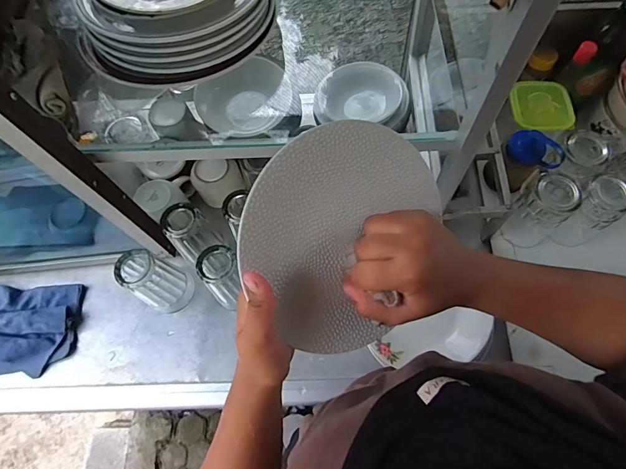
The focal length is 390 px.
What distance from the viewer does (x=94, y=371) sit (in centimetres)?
61.6

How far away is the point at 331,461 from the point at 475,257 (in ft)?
0.660

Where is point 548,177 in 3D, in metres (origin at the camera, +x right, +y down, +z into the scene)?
(0.346, -0.084, 0.548)

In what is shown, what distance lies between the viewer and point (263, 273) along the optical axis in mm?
309

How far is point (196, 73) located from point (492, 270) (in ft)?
1.456

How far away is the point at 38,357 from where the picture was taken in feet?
2.067

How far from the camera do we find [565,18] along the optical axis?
60.5 cm

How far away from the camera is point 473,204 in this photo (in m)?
0.690

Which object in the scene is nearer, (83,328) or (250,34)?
(250,34)

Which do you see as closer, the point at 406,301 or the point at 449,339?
the point at 406,301

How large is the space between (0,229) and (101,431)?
109.0 cm

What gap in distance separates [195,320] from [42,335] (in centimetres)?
24.0

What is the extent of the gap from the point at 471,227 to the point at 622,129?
30.3 centimetres

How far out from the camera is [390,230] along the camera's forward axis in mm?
311

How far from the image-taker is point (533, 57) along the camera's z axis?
648 mm

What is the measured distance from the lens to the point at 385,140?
335 mm

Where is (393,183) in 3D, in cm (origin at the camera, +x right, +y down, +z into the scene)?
(7.6, -4.7, 35.6)

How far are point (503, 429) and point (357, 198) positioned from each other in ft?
0.679

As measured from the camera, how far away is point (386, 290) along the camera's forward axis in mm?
301

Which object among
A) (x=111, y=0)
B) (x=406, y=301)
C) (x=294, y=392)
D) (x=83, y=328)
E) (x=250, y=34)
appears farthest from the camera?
(x=83, y=328)

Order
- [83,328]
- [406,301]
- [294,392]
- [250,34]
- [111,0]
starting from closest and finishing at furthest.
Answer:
[406,301], [111,0], [250,34], [294,392], [83,328]

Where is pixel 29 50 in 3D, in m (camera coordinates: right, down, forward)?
(-0.332, -0.217, 0.473)

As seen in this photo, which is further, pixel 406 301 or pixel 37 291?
pixel 37 291
